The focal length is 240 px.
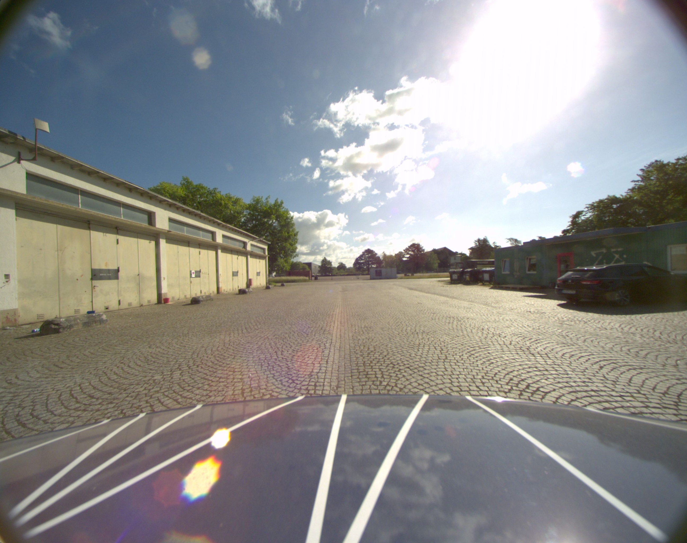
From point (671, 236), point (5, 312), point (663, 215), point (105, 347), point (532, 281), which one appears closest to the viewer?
point (105, 347)

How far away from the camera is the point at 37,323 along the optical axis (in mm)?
7699

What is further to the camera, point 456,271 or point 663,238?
point 456,271

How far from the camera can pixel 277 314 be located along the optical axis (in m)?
9.74

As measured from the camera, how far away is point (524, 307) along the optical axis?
9.37m

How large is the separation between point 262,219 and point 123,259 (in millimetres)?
28924

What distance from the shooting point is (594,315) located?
7470 millimetres

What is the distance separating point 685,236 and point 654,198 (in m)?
29.2

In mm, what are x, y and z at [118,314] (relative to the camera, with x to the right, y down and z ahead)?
(-9676, 1726, 10323)

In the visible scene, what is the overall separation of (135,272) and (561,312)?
1752 centimetres

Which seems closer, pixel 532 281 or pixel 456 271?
pixel 532 281

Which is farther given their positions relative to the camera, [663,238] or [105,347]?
[663,238]

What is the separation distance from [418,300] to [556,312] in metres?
5.52

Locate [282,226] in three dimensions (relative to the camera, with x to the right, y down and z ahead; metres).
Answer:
(-8.72, -6.80, 34.04)

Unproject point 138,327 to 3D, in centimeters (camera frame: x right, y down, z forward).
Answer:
(-658, 168, 770)

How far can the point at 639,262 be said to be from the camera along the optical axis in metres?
10.8

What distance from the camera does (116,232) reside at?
10.5 meters

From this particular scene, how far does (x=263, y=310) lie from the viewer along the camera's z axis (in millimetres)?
10900

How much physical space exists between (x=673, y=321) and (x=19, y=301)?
727 inches

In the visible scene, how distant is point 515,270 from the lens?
714 inches

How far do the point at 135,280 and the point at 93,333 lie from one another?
555 centimetres

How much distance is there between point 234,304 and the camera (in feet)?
43.2

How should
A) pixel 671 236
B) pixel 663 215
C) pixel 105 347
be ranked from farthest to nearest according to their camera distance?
pixel 663 215, pixel 671 236, pixel 105 347
